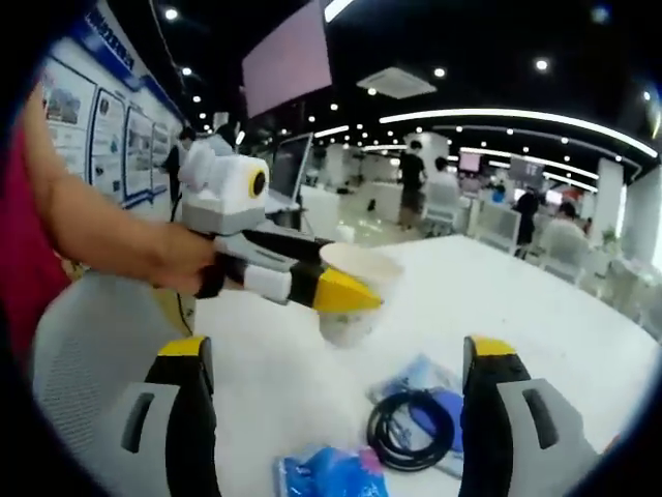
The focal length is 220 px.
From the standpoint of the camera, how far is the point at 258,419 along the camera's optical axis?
0.629 ft

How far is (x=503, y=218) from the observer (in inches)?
71.35

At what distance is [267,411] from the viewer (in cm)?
20.7

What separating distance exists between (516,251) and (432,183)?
142.3 cm

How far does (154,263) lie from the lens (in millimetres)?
142

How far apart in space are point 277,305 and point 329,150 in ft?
16.509

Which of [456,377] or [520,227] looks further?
[520,227]

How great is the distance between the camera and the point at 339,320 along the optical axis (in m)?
0.179

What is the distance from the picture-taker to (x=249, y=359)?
0.940 feet

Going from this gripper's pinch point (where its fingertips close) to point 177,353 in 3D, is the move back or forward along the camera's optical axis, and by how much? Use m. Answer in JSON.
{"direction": "back", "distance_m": 0.056}

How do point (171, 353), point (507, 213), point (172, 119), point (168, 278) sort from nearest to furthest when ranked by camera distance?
1. point (171, 353)
2. point (168, 278)
3. point (507, 213)
4. point (172, 119)

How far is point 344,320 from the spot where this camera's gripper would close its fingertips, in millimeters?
49

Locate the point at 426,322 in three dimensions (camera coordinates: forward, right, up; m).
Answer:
(0.400, 0.186, -0.158)

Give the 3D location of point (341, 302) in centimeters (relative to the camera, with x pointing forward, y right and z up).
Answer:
(14.9, 0.4, -4.0)

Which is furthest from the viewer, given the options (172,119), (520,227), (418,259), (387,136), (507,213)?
(387,136)

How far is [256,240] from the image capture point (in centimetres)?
19.7

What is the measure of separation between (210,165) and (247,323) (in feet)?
1.029

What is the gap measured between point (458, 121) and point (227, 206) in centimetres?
557.4

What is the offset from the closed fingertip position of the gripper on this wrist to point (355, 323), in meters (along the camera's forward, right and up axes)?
(0.046, 0.005, -0.010)

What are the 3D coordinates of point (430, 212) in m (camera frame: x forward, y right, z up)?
(2.762, 1.292, 0.433)

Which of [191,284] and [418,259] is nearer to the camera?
[191,284]

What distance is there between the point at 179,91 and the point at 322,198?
11.621 feet

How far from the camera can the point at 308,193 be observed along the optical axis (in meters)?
2.182

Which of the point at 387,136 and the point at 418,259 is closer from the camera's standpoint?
the point at 418,259

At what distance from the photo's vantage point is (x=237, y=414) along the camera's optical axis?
19.2cm

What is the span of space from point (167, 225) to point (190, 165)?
63mm

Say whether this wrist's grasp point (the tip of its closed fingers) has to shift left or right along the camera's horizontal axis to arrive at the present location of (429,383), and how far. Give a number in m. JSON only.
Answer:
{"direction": "right", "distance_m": 0.123}
